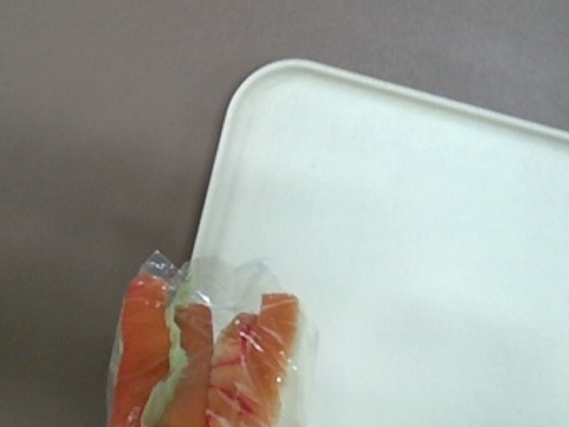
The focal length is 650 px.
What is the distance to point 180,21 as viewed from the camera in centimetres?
33.0

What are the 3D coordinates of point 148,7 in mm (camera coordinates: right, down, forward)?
(-68, -103, 330)

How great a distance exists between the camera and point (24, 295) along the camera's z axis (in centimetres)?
35.5

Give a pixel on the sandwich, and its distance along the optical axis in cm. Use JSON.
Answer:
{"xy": [198, 422], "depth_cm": 13.5}

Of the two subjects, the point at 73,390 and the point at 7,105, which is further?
the point at 73,390

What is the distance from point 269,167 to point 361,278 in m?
0.075

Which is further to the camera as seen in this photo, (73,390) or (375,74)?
(73,390)

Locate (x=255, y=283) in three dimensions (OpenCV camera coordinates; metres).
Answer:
(-0.015, 0.037, 0.341)

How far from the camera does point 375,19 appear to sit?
1.065 ft

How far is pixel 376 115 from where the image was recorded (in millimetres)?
329

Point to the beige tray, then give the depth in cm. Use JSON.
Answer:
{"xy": [492, 289], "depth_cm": 33.9}

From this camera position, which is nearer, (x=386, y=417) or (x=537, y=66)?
(x=537, y=66)

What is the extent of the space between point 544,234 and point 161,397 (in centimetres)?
24.8

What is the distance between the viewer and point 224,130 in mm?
328

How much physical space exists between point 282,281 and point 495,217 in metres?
0.114

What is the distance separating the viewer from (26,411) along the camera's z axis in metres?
0.366

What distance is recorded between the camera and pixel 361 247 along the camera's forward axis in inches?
13.33

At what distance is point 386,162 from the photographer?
1.089 ft

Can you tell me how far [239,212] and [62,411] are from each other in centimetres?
15.5
